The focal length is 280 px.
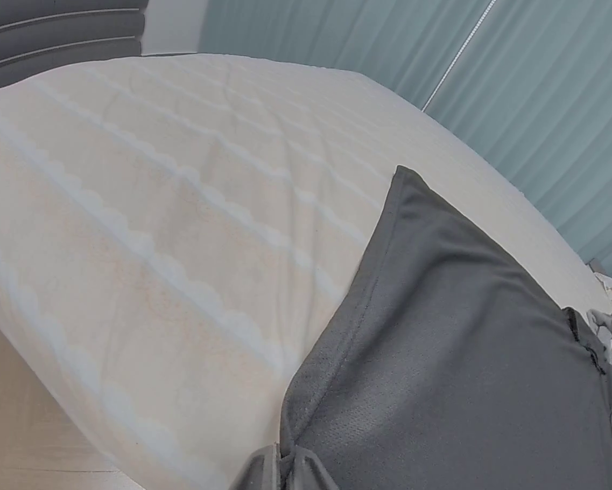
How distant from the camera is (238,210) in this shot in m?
0.220

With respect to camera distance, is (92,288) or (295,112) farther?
(295,112)

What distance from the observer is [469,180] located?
644 mm

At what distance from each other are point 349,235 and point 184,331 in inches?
6.69

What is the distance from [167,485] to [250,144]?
0.307 m

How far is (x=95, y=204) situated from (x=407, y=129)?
28.77 inches

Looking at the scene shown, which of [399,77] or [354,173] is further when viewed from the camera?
[399,77]

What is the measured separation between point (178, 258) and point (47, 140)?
19.3 centimetres

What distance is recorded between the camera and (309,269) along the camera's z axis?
206 mm

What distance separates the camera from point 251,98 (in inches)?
16.47

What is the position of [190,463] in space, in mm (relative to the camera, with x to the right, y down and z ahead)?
(-54, 101, 98)

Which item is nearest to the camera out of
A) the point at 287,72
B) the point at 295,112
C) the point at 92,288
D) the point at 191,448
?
the point at 191,448

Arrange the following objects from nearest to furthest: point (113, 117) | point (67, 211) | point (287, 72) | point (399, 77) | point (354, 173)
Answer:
point (67, 211)
point (113, 117)
point (354, 173)
point (287, 72)
point (399, 77)

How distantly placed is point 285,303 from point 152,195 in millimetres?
128

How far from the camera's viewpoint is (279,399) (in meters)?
0.132

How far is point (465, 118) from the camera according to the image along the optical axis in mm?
1357

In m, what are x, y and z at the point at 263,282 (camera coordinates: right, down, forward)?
(-0.028, 0.024, 0.181)

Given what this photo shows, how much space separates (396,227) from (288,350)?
7.78 inches

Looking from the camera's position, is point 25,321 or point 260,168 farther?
point 260,168

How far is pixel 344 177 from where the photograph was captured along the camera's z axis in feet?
1.106

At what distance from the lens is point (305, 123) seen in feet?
1.370

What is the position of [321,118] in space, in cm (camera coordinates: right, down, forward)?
(2.8, -21.4, 46.8)

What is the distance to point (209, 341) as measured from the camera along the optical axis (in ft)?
0.458
